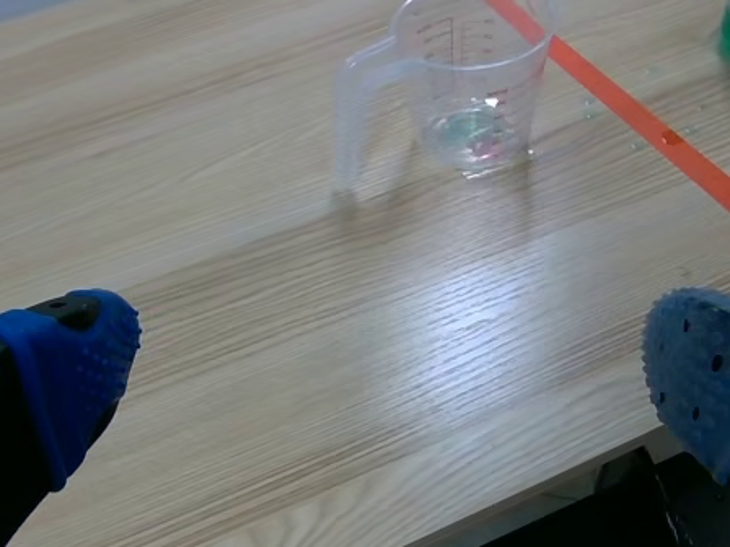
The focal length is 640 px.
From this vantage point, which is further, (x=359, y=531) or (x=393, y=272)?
(x=393, y=272)

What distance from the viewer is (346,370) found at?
1.078 ft

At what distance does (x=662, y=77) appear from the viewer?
1.490 ft

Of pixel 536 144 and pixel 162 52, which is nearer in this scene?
pixel 536 144

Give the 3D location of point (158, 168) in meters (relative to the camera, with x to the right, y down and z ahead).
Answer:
(-0.143, -0.073, 0.443)

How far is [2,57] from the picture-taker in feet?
1.84

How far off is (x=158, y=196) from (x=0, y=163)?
0.14m

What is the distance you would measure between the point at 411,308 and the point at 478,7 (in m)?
0.19

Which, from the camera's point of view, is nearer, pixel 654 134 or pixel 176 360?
pixel 176 360

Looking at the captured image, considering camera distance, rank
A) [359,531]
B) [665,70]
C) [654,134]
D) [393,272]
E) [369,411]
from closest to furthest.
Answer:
1. [359,531]
2. [369,411]
3. [393,272]
4. [654,134]
5. [665,70]

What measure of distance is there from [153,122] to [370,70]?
19.6 cm

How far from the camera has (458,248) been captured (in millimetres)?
373

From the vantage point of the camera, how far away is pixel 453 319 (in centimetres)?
34.2

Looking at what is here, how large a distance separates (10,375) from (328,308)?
0.899 ft

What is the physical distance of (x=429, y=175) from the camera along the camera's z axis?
41.3 centimetres

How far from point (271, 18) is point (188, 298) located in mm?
301

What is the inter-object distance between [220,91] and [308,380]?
0.882ft

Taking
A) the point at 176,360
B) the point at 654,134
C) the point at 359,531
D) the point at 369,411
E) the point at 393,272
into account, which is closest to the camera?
the point at 359,531

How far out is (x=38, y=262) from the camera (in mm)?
396

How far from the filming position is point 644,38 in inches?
19.12

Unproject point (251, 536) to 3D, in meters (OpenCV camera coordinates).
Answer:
(-0.050, 0.117, 0.279)

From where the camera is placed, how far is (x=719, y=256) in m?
0.35

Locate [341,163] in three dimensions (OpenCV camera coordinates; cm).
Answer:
(-1.5, -6.9, 40.4)
